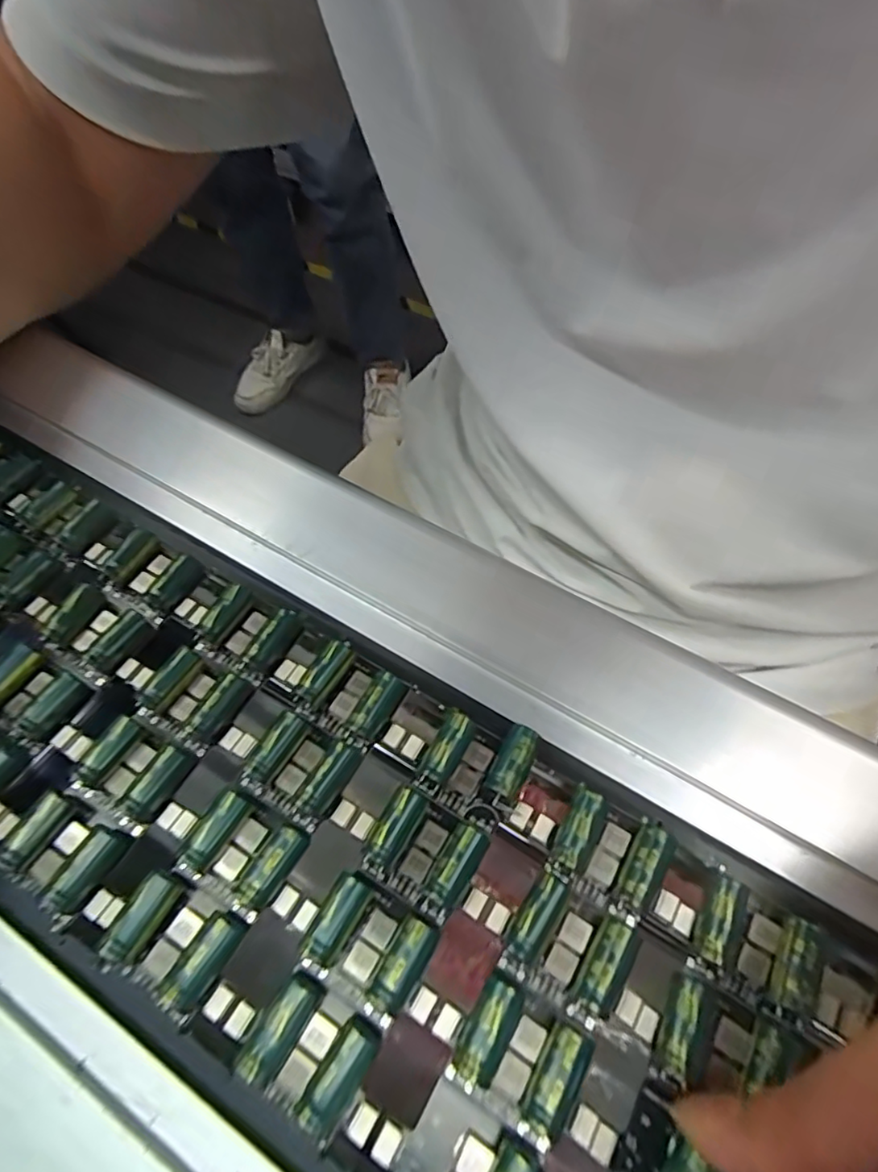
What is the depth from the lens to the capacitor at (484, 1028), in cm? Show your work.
Edges: (511, 979), (464, 1081)
Actual span parallel to the image plane ~ 2.6 cm
Span in the image = sqrt((511 - 464)**2 + (1081 - 979)**2) = 112 px
Focal length ~ 590 px
Depth = focal length * actual span / span in the image = 590 * 2.6 / 112 = 13.7 cm
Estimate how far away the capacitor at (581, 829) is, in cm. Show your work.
Edges: (597, 793), (560, 872)
Actual span parallel to the image plane ~ 2.4 cm
Span in the image = sqrt((597 - 560)**2 + (872 - 793)**2) = 87 px
Depth = focal length * actual span / span in the image = 590 * 2.4 / 87 = 16.3 cm
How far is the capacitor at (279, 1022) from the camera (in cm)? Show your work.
Edges: (311, 975), (246, 1082)
Actual span parallel to the image plane ~ 2.9 cm
Span in the image = sqrt((311 - 246)**2 + (1082 - 975)**2) = 125 px
Depth = focal length * actual span / span in the image = 590 * 2.9 / 125 = 13.7 cm
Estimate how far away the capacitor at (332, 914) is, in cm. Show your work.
Edges: (363, 875), (312, 963)
Actual span parallel to the image plane ~ 2.6 cm
Span in the image = sqrt((363 - 312)**2 + (963 - 875)**2) = 102 px
Depth = focal length * actual span / span in the image = 590 * 2.6 / 102 = 15.0 cm
